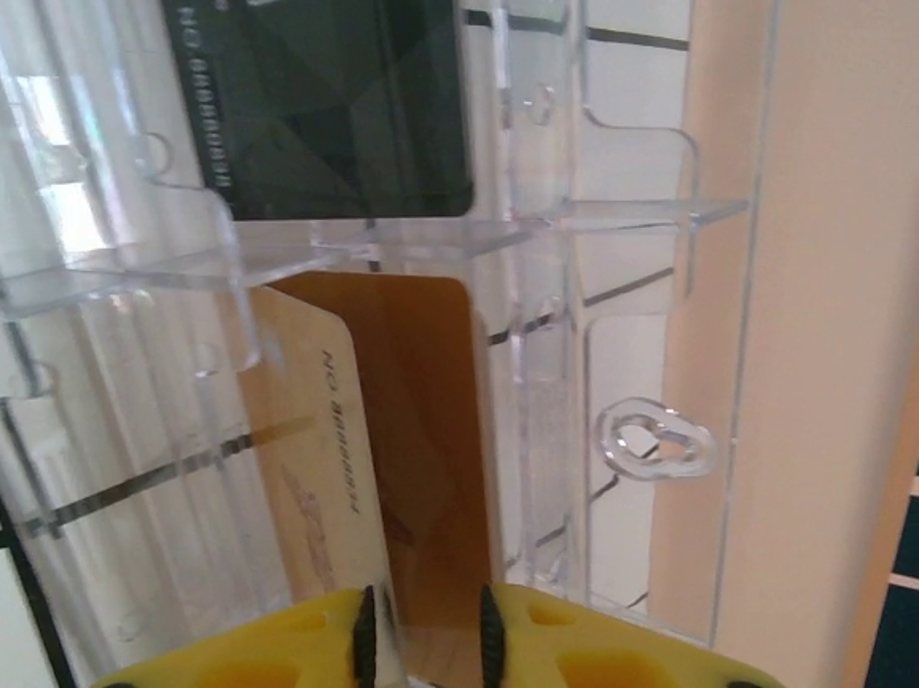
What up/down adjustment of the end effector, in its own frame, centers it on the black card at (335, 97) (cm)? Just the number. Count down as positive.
-7.0
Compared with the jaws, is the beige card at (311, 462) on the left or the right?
left
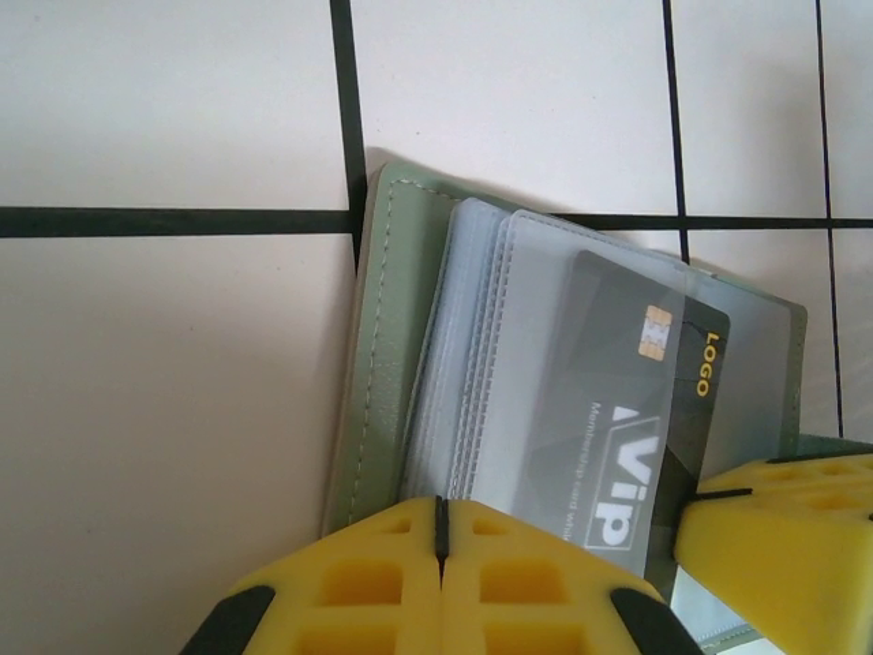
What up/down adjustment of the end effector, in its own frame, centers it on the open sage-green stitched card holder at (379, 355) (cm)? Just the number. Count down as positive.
-2.8
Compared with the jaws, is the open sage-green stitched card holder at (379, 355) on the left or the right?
left
